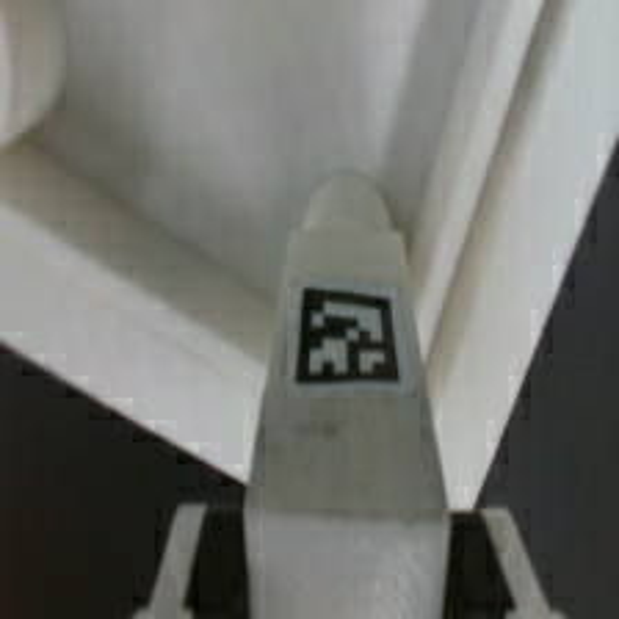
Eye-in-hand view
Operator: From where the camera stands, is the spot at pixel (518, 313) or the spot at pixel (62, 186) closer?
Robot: the spot at pixel (518, 313)
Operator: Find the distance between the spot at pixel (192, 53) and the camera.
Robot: approximately 5.4 inches
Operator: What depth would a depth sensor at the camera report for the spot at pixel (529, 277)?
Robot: approximately 4.7 inches
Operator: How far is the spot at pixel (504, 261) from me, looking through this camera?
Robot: approximately 4.7 inches
